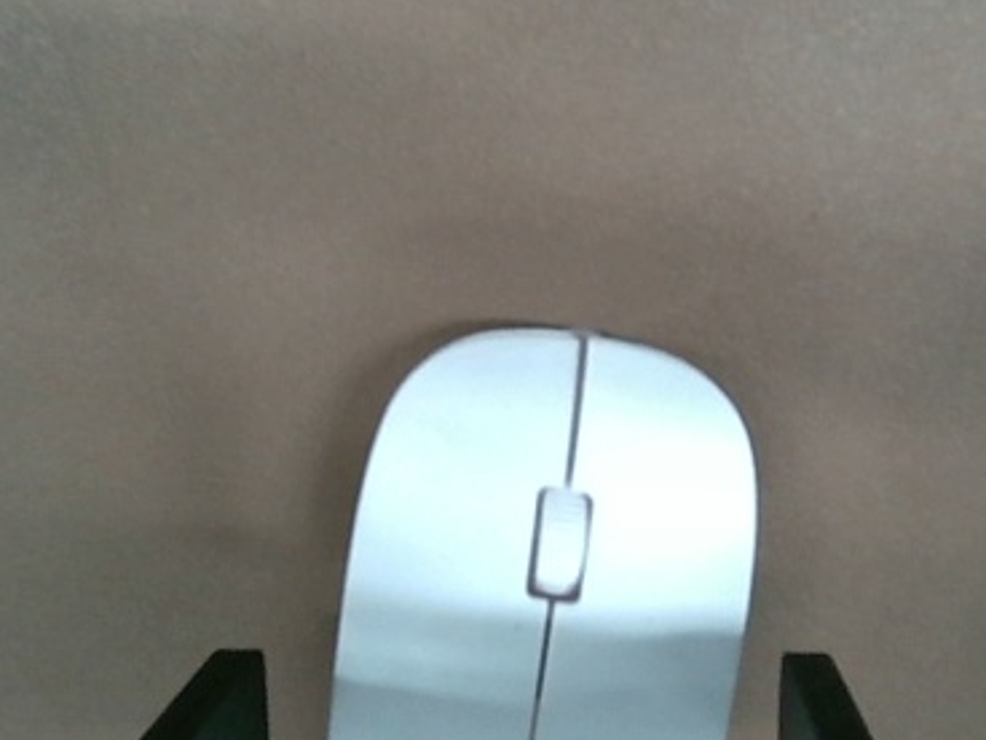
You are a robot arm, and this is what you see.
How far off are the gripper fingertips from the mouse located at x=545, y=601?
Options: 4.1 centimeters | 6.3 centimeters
4.1 centimeters

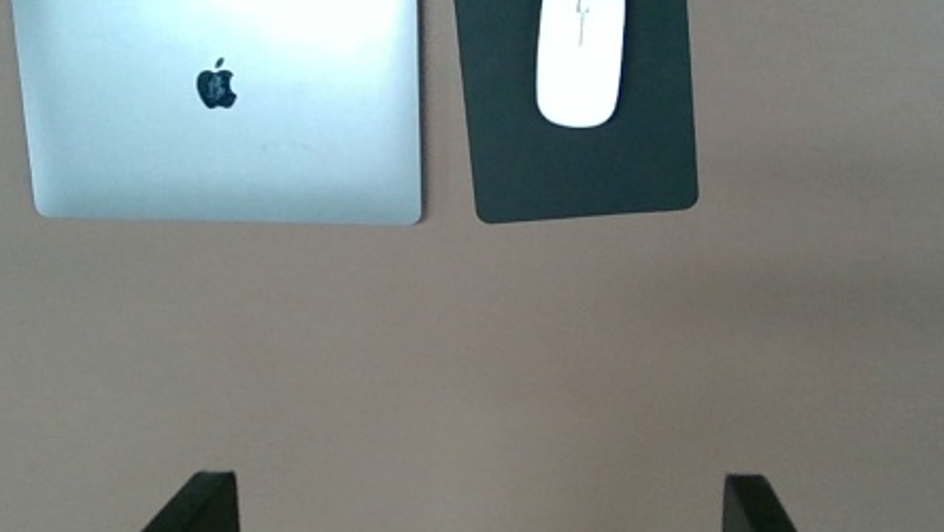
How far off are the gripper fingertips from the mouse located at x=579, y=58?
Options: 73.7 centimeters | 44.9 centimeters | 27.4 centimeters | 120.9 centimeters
44.9 centimeters

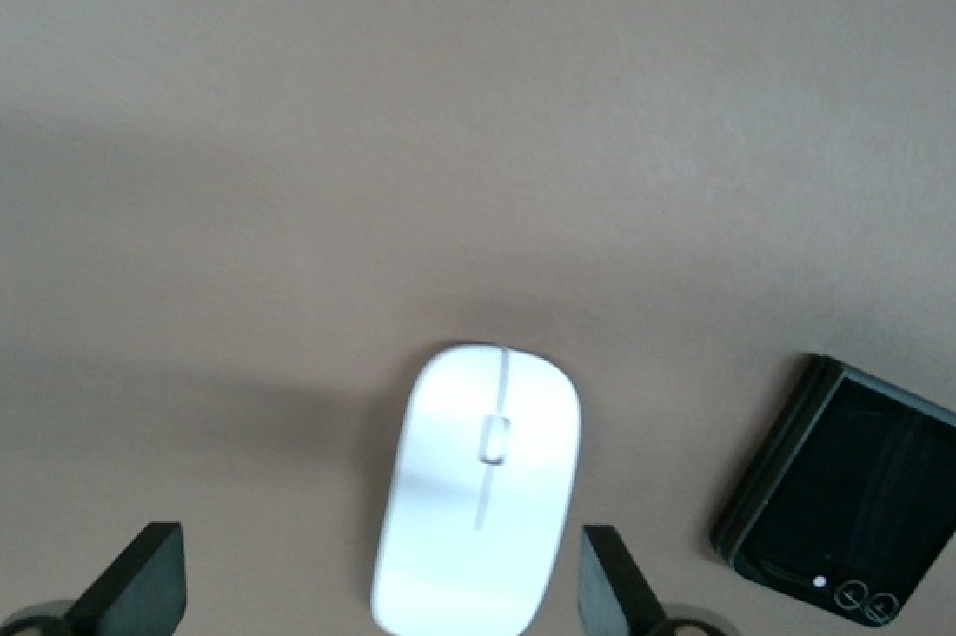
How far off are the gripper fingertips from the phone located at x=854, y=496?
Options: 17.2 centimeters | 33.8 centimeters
17.2 centimeters

